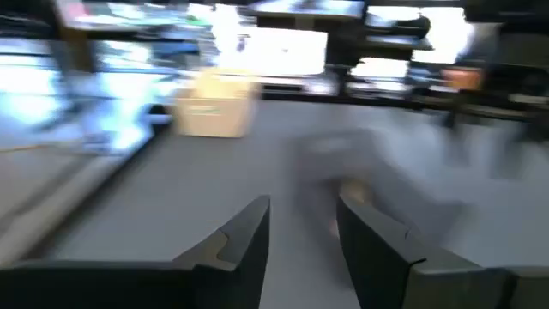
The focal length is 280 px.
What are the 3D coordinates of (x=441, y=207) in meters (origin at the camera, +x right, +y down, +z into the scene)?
(0.231, 0.070, 0.388)

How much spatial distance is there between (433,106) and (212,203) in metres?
0.57

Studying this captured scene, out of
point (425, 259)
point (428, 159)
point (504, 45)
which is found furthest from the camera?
point (428, 159)

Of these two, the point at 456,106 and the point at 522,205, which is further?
the point at 522,205

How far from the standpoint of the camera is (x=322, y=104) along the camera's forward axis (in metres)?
0.68

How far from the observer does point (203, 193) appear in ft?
1.35

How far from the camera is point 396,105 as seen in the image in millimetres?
677

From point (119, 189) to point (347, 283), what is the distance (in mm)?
346

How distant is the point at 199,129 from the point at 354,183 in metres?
0.31

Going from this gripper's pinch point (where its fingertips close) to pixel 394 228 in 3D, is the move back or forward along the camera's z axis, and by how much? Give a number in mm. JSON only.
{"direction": "back", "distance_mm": 33}

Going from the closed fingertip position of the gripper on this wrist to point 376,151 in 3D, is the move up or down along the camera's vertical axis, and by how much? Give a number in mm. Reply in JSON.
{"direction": "up", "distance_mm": 30}

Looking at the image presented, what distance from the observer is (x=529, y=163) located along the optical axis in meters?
0.47

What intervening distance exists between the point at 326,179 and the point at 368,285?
1.193 ft

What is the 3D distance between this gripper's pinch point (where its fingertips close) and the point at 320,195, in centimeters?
30.7

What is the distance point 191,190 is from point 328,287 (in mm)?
237

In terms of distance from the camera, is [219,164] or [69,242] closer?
[69,242]

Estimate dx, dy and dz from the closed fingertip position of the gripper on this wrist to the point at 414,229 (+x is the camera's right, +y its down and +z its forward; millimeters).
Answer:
(167, 74, 246)

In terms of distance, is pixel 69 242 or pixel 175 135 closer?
pixel 69 242

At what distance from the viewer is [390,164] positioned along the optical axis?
0.47 metres

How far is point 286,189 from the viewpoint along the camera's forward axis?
16.59 inches

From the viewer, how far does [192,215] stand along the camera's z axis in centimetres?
37.6

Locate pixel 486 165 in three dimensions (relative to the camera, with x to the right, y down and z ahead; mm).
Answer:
(360, 13, 472)

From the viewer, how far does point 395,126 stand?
58.4cm

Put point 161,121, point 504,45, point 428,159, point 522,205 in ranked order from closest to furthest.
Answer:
1. point 504,45
2. point 522,205
3. point 428,159
4. point 161,121

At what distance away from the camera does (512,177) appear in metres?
0.44

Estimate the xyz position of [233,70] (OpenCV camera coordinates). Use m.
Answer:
(-0.100, -0.200, 0.643)

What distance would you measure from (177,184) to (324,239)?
23.7cm
